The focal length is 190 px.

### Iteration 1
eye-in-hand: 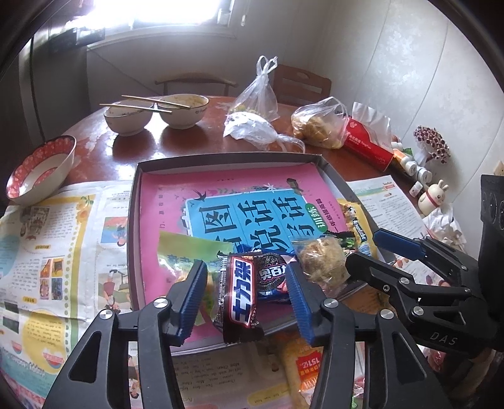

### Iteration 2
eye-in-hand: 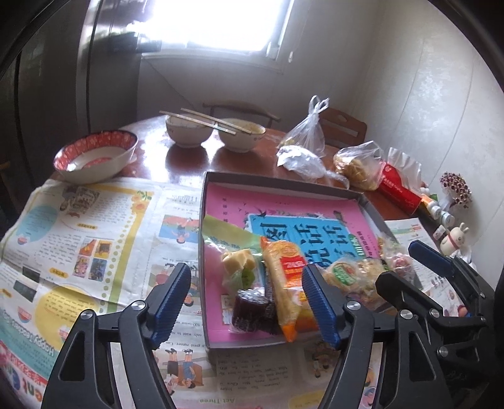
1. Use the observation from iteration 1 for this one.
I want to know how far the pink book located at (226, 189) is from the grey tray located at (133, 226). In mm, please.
133 mm
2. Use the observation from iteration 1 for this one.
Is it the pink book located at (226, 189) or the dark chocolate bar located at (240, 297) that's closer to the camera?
the dark chocolate bar
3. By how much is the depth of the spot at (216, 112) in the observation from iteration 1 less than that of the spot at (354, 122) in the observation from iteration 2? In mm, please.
602 mm
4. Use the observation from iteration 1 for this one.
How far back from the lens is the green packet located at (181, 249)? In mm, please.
178 mm
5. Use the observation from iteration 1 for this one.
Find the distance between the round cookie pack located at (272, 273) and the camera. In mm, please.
171 mm
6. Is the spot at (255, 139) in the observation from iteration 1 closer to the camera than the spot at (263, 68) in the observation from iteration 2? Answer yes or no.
yes
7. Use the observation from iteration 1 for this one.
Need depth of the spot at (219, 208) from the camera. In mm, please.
239 mm
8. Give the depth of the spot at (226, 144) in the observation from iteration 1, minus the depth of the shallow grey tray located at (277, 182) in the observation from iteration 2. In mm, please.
62 mm
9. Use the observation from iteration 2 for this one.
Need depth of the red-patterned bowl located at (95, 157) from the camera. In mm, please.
293 mm
